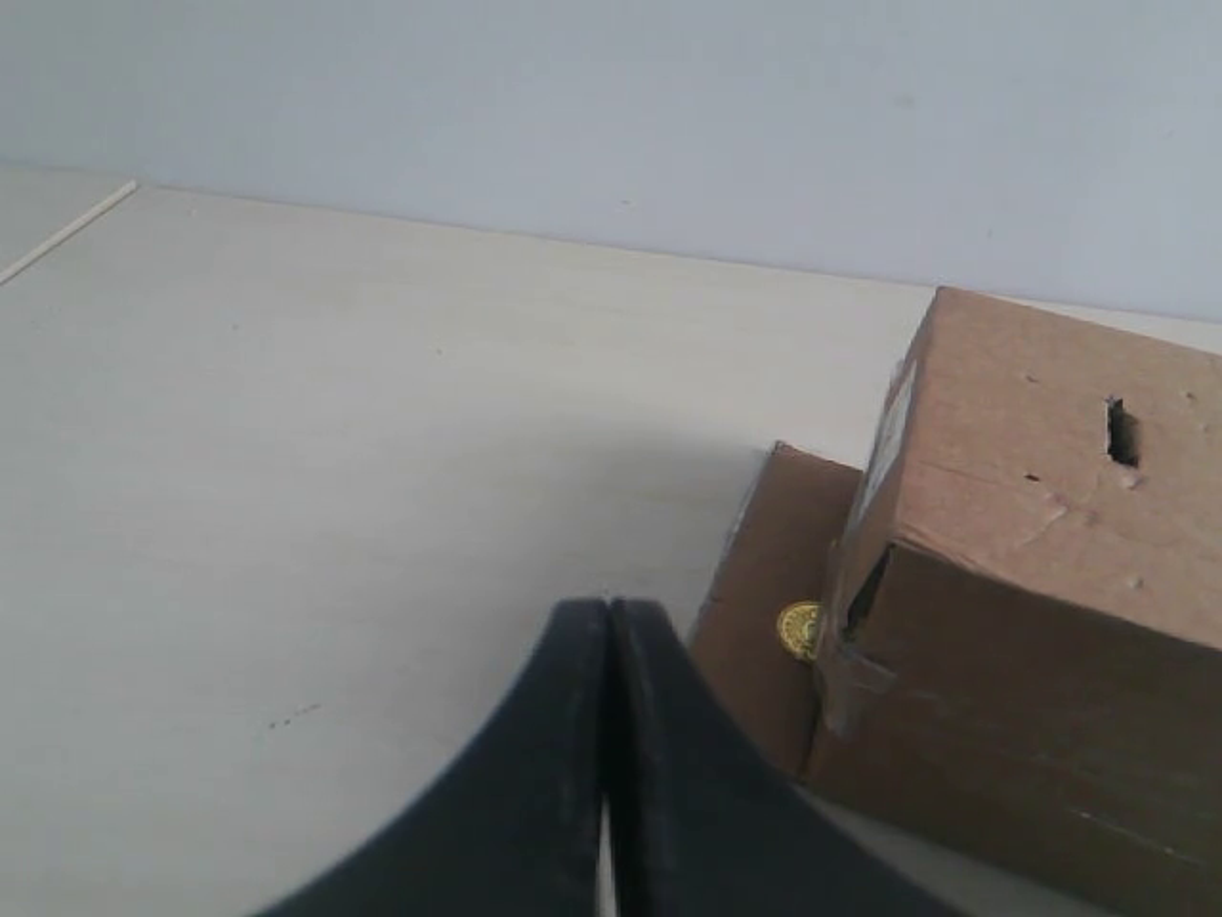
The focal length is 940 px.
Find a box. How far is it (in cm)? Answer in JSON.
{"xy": [1020, 660], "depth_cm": 26.6}
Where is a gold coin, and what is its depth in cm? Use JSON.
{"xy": [799, 619], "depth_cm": 38.0}
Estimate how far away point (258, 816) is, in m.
0.297
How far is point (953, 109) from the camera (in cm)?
61.4
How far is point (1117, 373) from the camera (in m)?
0.365
